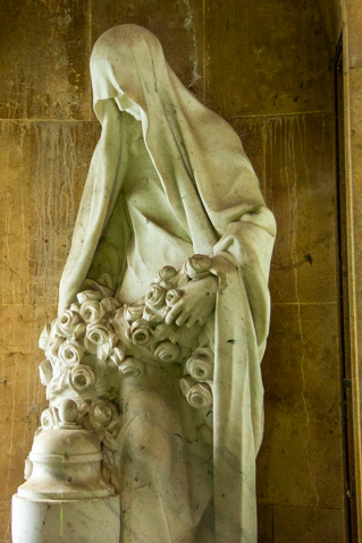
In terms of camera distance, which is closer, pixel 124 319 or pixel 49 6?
pixel 124 319

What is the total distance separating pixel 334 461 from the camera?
4505 millimetres

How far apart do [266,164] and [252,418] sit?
1.46m

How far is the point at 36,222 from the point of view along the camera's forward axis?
4.77 m

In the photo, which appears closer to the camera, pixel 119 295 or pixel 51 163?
pixel 119 295

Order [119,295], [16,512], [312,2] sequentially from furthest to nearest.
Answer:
1. [312,2]
2. [119,295]
3. [16,512]

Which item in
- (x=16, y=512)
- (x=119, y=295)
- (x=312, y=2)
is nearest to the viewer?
(x=16, y=512)

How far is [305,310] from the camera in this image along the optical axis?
4.59m

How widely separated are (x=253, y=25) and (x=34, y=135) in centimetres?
114

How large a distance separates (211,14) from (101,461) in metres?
2.34

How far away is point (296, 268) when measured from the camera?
15.2ft

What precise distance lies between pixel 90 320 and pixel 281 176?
1.40 m

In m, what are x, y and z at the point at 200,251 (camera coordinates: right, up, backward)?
(0.07, 0.07, -3.80)

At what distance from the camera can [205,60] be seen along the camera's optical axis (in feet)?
15.8

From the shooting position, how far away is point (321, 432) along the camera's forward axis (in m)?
4.53

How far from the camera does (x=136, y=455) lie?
3.47 m

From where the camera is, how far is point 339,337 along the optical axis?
179 inches

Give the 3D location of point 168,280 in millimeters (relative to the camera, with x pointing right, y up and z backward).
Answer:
(-43, -30, -3584)

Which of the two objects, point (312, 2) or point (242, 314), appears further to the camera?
point (312, 2)

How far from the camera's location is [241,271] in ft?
12.0

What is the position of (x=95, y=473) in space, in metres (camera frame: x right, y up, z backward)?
(-0.27, -0.65, -3.38)

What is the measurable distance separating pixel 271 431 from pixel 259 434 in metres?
0.90

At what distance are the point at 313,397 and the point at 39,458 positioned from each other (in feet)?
5.12
